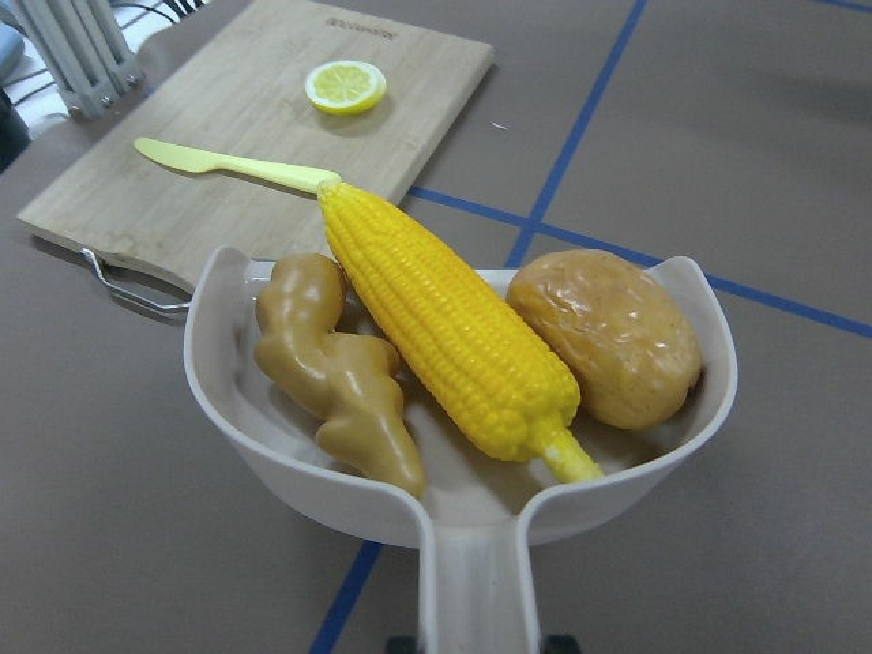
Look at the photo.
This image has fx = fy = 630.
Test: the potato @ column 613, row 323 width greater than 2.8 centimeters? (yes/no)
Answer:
Yes
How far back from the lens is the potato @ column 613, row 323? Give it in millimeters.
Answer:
238 millimeters
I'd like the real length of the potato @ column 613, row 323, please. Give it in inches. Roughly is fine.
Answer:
3 inches
